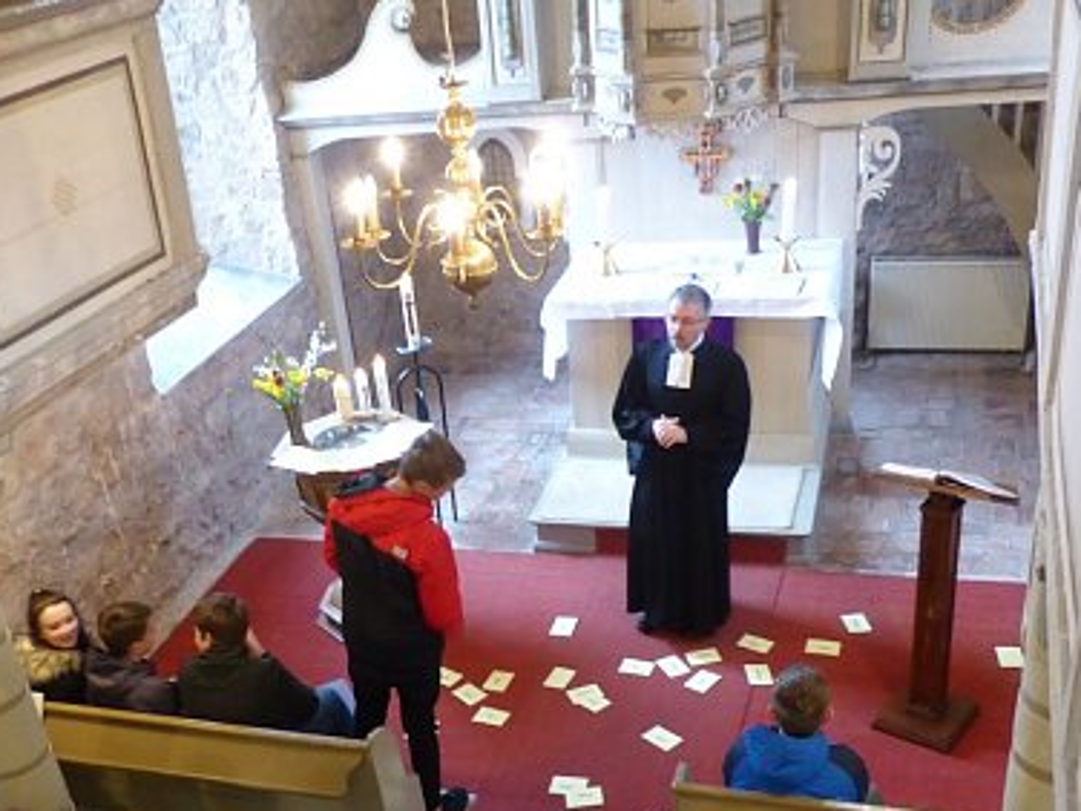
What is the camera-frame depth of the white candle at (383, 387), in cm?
807.0
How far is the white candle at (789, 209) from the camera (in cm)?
812.5
